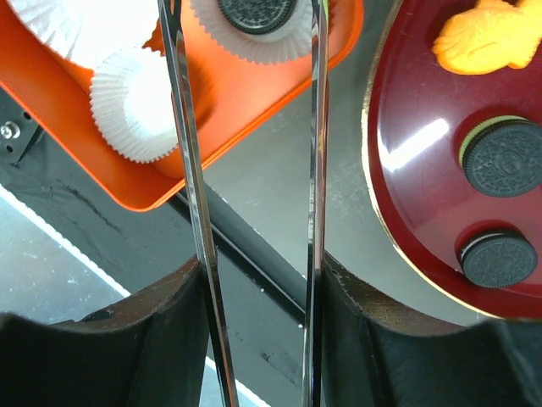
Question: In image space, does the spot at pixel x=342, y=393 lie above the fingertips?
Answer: No.

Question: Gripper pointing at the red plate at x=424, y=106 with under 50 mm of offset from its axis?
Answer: No

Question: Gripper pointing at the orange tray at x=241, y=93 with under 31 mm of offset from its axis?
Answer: Yes

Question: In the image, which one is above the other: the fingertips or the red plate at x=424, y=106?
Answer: The red plate at x=424, y=106 appears above the fingertips in the image.

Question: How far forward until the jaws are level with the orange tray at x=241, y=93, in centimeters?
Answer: 12.1 cm from the fingertips.

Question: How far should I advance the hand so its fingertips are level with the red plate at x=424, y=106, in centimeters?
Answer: Approximately 9.7 cm.

